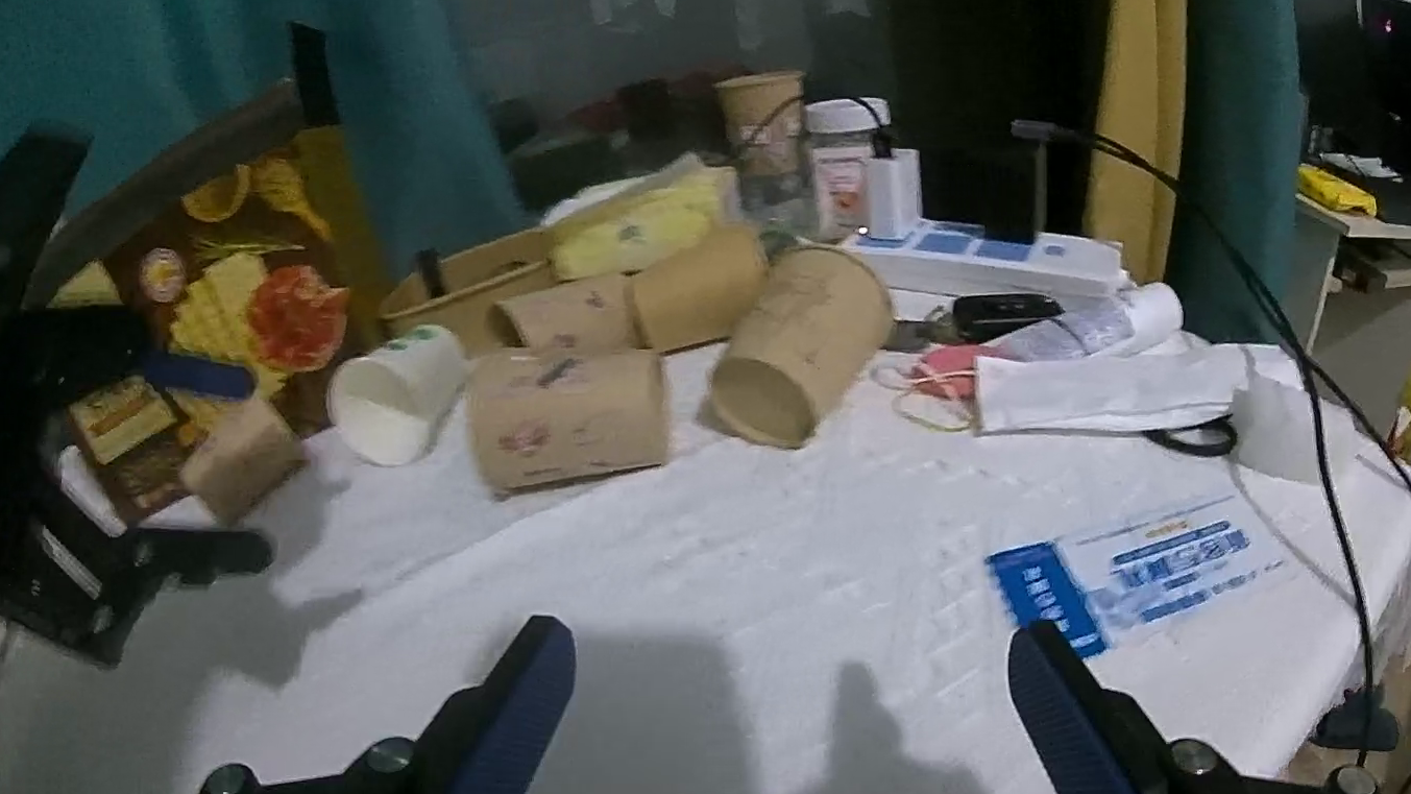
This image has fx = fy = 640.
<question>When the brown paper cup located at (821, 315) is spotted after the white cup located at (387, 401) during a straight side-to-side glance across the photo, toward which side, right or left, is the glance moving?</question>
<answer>right</answer>
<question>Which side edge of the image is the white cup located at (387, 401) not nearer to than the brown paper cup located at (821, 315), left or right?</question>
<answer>right</answer>
